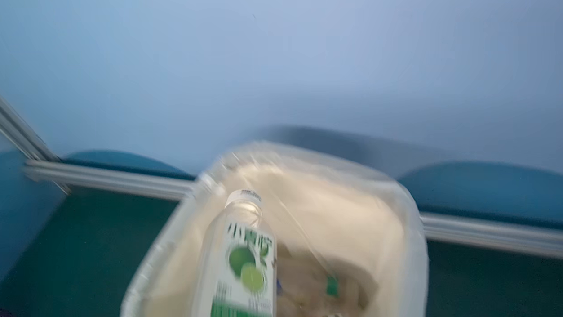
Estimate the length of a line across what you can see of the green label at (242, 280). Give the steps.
Real span ≈ 6.3 cm
Endpoints: (216, 280), (273, 281)
Apparent span = √((273 − 216)² + (281 − 280)²) = 57 px
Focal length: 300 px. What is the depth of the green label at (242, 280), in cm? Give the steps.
Distance = focal length × real span / apparent span = 300 × 6.3 / 57 = 33.2 cm
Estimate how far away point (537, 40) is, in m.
0.32
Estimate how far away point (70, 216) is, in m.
0.71
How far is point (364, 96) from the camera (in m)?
0.41
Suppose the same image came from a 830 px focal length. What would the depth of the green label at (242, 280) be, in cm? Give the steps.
Distance = focal length × real span / apparent span = 830 × 6.3 / 57 = 91.7 cm
